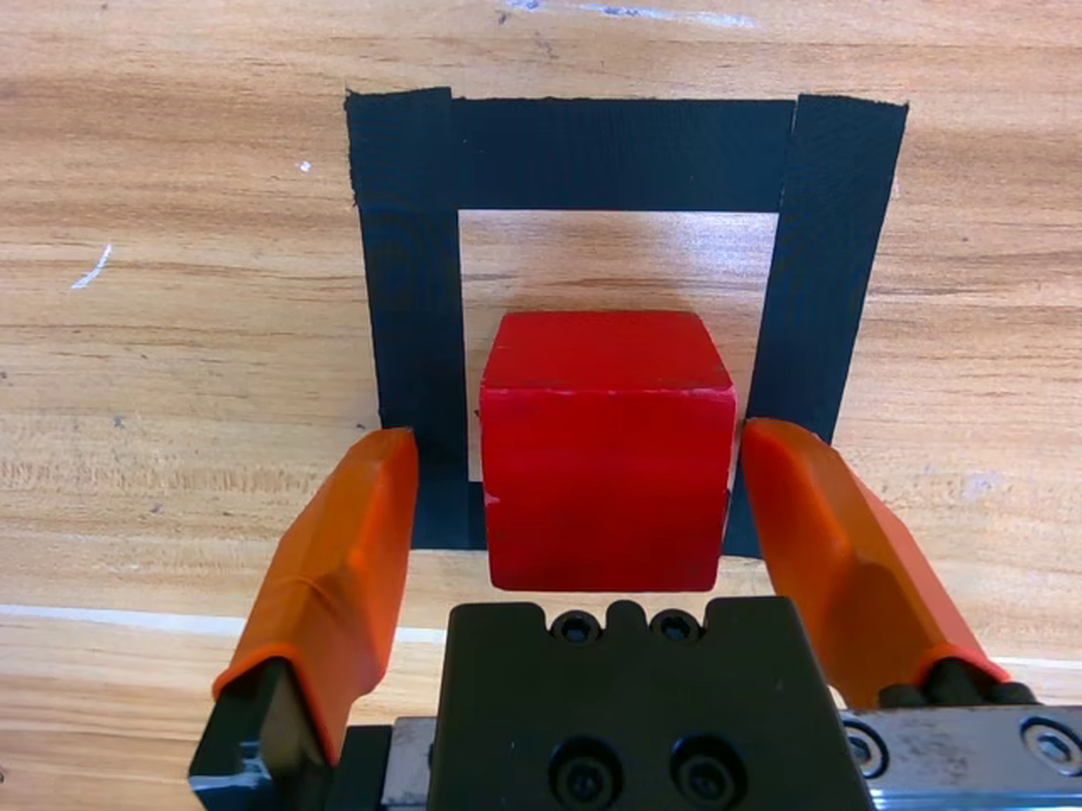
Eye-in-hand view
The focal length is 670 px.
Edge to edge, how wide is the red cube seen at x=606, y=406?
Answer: About 0.039 m
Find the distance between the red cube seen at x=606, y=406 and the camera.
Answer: About 0.102 m
